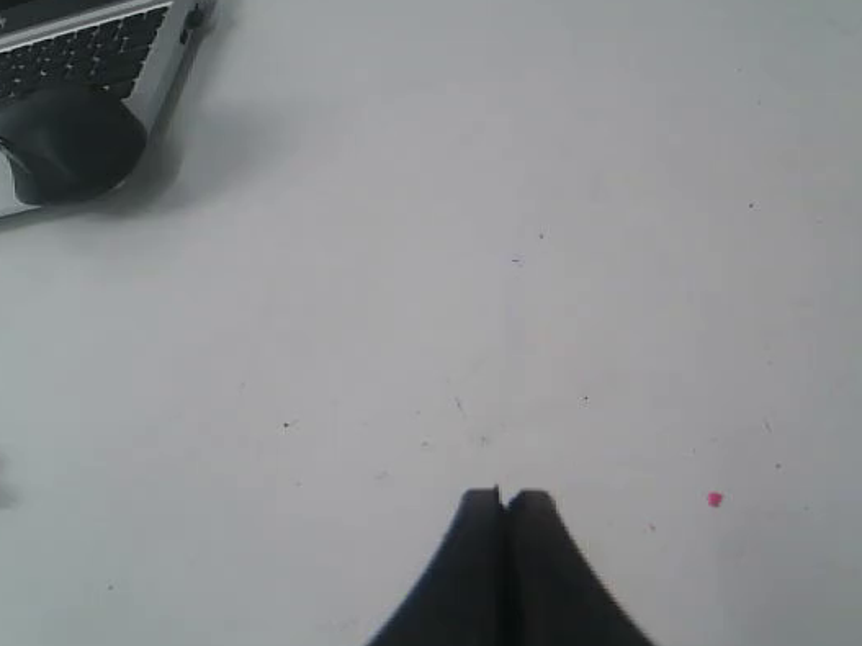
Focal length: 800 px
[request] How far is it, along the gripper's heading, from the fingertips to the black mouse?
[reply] 11.7 inches
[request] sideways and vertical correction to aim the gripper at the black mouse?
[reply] 8.1 inches left, then 0.8 inches up
